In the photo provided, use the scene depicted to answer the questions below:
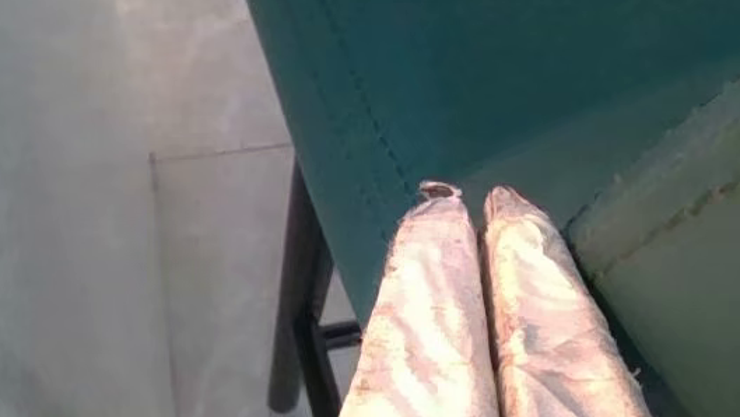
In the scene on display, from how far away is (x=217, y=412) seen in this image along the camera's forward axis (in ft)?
2.768

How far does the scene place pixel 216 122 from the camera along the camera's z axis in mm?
1073

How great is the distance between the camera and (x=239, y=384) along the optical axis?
86.4 cm

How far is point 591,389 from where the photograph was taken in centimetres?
9.6

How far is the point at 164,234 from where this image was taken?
970 mm

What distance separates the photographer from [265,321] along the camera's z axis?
35.66 inches

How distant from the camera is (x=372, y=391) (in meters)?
0.100

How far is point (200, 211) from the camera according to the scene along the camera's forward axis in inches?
39.03
